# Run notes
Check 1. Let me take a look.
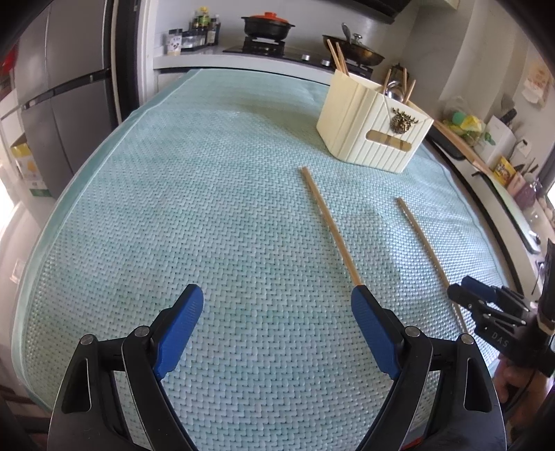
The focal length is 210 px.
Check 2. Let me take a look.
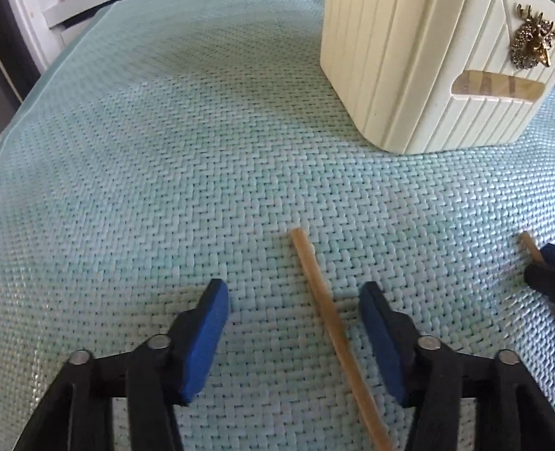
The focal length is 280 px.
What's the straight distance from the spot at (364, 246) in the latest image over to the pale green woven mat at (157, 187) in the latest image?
Approximately 11.8 centimeters.
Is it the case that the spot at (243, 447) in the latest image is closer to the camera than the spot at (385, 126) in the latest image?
Yes.
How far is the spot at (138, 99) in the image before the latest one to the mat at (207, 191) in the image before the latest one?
Approximately 70.6 centimeters.
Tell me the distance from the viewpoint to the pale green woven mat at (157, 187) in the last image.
Approximately 15.3 centimeters.
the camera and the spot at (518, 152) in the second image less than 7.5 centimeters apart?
No.
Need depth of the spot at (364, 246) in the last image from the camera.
Approximately 13.3 centimeters.
